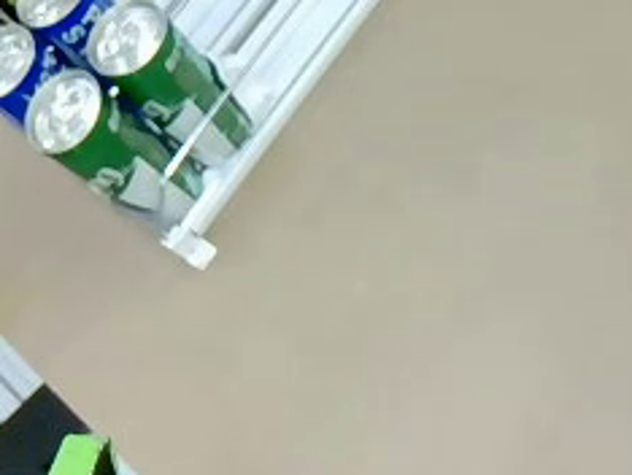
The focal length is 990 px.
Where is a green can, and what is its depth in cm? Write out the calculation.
Position in the image: (76, 120)
Opposite edges: (87, 179), (136, 124)
Size in pixels = √((136 - 87)² + (179 - 124)²) = 74 px
Actual size ≈ 4.3 cm
Depth = focal length · actual size / size in pixels = 990 · 4.3 / 74 = 57.5 cm
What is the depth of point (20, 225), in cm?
69.3
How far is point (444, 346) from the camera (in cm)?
57.2
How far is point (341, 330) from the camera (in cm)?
59.3
